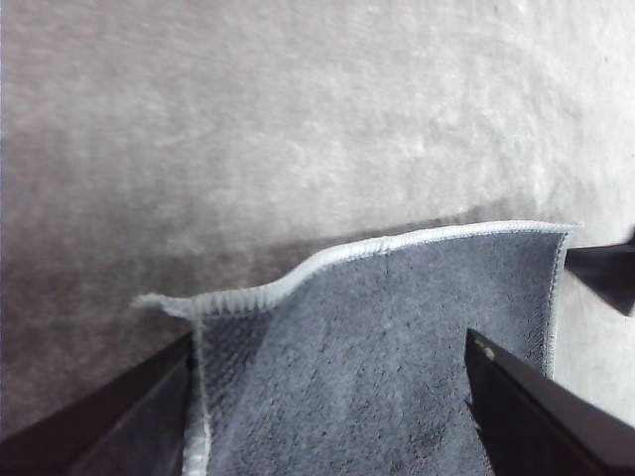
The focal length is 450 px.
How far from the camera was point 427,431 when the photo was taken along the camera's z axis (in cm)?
19.8

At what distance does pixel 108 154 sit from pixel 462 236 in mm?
166

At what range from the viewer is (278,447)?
5.65 inches

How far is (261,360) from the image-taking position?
138 mm

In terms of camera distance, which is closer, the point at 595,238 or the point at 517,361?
the point at 517,361

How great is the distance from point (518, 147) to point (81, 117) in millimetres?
248

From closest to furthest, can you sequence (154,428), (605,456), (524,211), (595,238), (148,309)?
(605,456) < (154,428) < (148,309) < (524,211) < (595,238)

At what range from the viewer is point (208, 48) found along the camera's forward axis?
0.136 meters

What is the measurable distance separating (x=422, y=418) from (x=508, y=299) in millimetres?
98

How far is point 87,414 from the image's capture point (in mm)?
82

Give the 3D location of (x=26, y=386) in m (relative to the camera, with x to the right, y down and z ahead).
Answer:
(-0.068, 0.033, 0.100)

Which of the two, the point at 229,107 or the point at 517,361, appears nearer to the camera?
the point at 517,361

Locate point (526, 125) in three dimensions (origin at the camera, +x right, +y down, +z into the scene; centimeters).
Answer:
(12.6, -7.2, 29.2)

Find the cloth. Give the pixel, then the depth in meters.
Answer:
[387, 338], 0.183 meters

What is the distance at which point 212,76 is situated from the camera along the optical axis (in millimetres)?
136

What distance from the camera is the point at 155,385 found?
95 mm

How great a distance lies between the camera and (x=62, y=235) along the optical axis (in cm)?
10.7

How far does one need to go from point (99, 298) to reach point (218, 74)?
0.241ft
